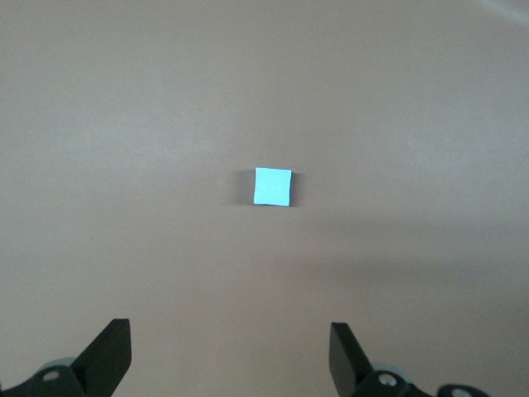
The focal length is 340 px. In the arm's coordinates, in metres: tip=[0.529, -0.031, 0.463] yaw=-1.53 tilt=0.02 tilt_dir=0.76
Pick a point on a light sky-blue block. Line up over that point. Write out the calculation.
Light sky-blue block: pixel (271, 181)
Spot straight below the gripper: (250, 229)
Error right in the picture ≈ 0.038 m
Error up in the picture ≈ 0.087 m
Picture right, in the arm's axes = (cos(yaw), sin(yaw)) = (cos(-1.53), sin(-1.53)) = (0.041, -0.999)
Picture up, in the arm's axes = (-sin(yaw), cos(yaw)) = (0.999, 0.041)
Move = error right × picture right + error up × picture up = 0.038 × (0.041, -0.999) + 0.087 × (0.999, 0.041) = (0.088, -0.034) m
New position = tip + move = (0.529, -0.031) + (0.088, -0.034) = (0.617, -0.065) m
Distance to move = √(0.088² + (-0.034)²) = 0.094 m
Lined up before moving (within 0.02 m)? 0.094 ≥ 0.02, so no
